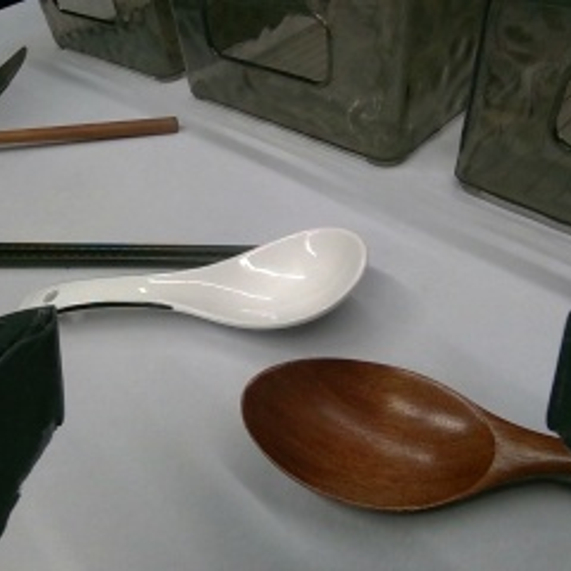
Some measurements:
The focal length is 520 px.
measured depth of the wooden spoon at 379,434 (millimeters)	136
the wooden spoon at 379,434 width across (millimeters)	36
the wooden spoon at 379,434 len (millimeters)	76
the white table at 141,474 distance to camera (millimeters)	148
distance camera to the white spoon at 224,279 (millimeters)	184
